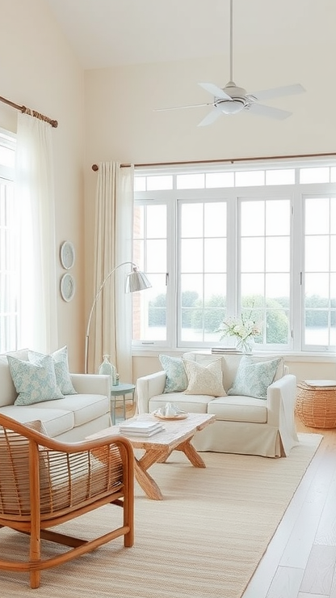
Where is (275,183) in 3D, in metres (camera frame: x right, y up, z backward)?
(1.15, 1.23, -7.43)

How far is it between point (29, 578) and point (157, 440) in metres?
1.34

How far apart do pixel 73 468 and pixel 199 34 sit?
5.47 meters

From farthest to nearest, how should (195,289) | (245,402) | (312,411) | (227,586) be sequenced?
(195,289) > (312,411) > (245,402) > (227,586)

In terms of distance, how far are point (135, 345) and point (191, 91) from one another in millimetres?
2850

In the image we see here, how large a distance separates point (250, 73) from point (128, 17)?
1.38 metres

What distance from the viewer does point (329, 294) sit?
23.8 ft

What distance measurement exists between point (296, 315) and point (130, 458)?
430 centimetres

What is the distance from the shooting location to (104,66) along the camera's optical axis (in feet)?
25.7

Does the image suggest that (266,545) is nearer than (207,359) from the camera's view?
Yes

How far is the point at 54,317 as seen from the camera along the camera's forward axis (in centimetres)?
671

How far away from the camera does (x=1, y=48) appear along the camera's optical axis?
6114 millimetres

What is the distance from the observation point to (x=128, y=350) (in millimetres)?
7608

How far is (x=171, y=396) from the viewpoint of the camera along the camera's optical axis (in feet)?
18.8

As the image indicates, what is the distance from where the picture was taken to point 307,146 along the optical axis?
23.6 feet

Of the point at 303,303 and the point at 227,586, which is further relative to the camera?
the point at 303,303

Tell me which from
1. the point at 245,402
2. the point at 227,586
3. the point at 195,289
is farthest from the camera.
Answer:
the point at 195,289

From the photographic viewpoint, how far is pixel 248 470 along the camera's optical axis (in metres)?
4.93

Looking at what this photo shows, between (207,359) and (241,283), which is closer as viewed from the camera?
(207,359)

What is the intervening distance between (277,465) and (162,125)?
13.7 ft

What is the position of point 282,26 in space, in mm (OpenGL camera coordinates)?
(1144, 2721, -7026)

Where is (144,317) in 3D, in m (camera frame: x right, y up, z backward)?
(-0.27, -0.21, -7.84)

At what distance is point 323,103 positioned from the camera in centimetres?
713
